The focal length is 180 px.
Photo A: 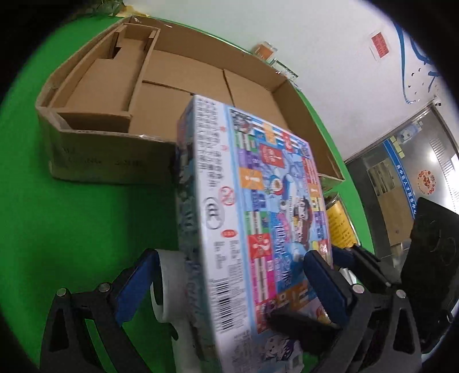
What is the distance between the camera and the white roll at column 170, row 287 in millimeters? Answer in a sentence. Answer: I'd say 83 mm.
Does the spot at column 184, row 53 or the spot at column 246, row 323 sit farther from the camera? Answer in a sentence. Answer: I'd go with the spot at column 184, row 53.
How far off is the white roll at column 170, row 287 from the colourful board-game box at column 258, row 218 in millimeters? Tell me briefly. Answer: Somewhere around 63 mm.
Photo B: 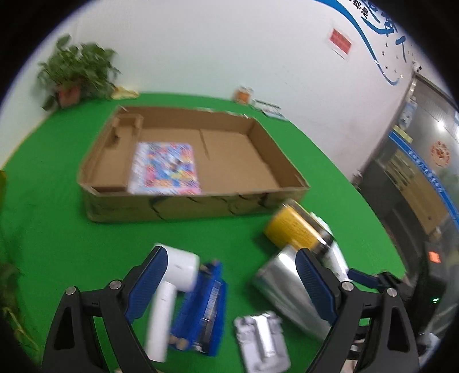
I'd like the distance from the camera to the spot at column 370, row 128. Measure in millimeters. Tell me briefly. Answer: Roughly 1437 mm from the viewpoint.
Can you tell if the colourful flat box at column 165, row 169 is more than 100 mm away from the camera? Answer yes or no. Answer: Yes.
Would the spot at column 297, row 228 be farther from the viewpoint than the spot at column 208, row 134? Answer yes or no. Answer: No.
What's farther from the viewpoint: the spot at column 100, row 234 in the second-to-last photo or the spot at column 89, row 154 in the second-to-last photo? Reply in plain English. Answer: Farther: the spot at column 100, row 234 in the second-to-last photo
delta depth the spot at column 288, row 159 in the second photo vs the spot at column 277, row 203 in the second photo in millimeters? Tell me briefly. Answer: Roughly 74 mm farther from the camera.
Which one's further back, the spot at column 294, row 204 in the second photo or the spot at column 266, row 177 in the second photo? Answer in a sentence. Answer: That's the spot at column 266, row 177 in the second photo.
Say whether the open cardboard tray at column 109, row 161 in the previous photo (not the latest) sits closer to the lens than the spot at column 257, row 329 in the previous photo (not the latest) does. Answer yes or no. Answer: No.
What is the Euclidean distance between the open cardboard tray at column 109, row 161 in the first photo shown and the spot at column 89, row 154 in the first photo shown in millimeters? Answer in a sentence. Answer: It's about 18 mm.
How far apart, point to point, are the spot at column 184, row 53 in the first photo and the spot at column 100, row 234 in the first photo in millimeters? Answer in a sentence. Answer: I get 406 mm.
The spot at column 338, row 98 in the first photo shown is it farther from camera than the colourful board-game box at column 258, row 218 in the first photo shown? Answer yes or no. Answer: Yes.
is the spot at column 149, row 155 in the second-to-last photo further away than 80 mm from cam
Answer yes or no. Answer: Yes.
